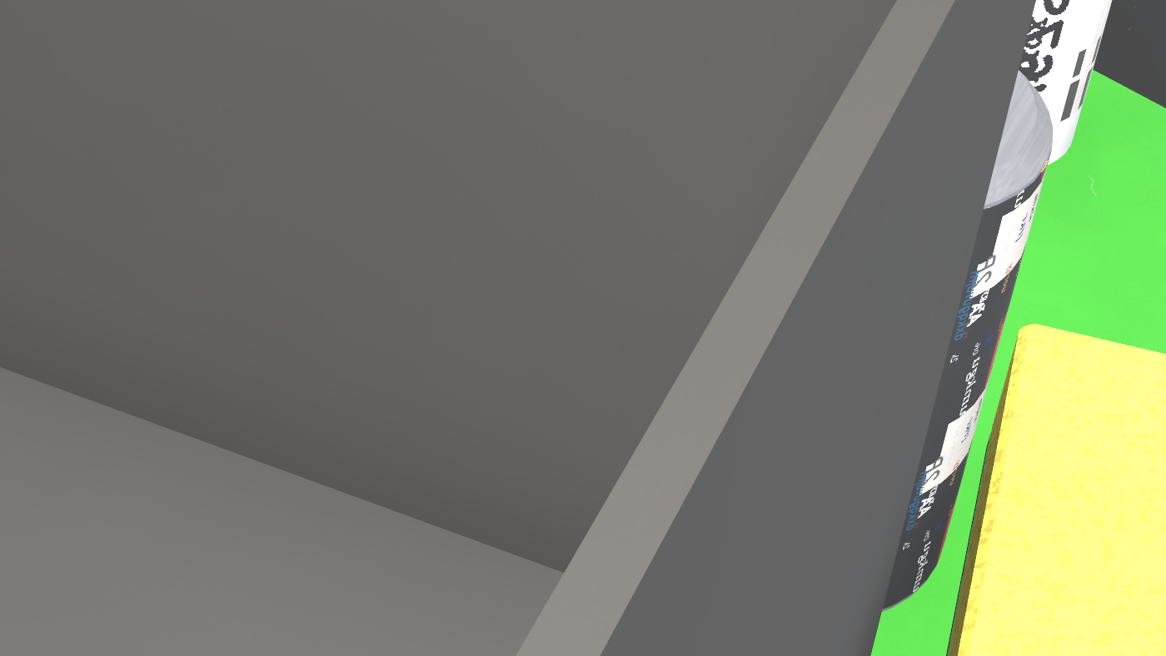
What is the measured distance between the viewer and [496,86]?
1.314 feet

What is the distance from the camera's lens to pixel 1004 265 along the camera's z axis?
1.367ft

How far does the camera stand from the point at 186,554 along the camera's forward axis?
0.47 m

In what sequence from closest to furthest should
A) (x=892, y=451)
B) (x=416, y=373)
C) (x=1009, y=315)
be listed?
(x=892, y=451) → (x=416, y=373) → (x=1009, y=315)

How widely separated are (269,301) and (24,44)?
0.07m

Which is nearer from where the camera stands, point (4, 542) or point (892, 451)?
point (892, 451)

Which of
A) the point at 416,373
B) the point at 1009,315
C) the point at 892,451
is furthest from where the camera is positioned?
the point at 1009,315

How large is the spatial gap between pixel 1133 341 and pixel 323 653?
0.23 m

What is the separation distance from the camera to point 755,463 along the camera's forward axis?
0.744ft

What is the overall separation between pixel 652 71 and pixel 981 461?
17.5 centimetres

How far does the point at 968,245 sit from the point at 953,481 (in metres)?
0.10

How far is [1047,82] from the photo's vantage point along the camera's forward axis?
585mm

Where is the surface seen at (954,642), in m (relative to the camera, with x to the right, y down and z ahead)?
(0.077, 0.065, 0.445)

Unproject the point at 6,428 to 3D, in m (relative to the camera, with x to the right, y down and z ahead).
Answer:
(-0.133, 0.023, 0.497)

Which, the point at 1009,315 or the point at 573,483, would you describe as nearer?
the point at 573,483

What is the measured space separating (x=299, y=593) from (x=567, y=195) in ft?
0.38

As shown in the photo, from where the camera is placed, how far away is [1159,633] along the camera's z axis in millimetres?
427

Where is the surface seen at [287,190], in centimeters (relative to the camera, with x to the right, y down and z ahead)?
(-6.0, -2.8, 43.8)

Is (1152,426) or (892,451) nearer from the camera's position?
(892,451)

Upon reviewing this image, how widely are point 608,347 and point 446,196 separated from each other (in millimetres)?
44

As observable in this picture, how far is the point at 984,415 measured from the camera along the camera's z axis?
1.737 ft

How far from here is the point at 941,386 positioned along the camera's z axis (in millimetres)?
429

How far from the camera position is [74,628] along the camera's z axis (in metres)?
0.46
